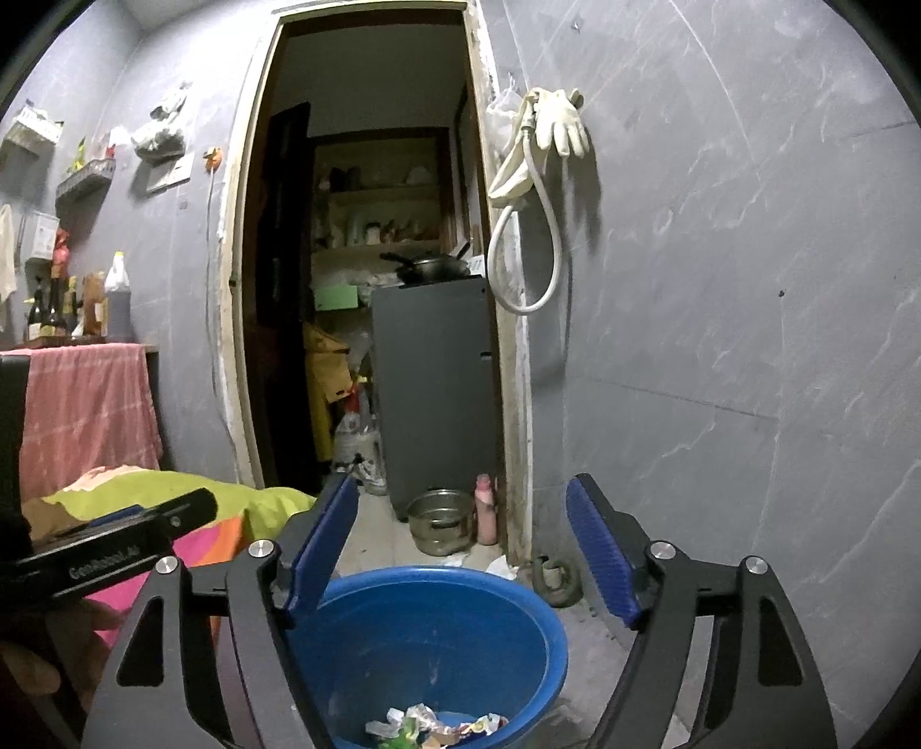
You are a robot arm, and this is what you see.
Out of the blue bin seen at (471, 643) and the doorway seen at (366, 157), closest to the camera is the blue bin.
To fit around the metal pot seen at (442, 516), the fingers should spread 207 mm.
Measured point to point, the metal pot seen at (442, 516) and the doorway seen at (366, 157) are 2108 mm apart.
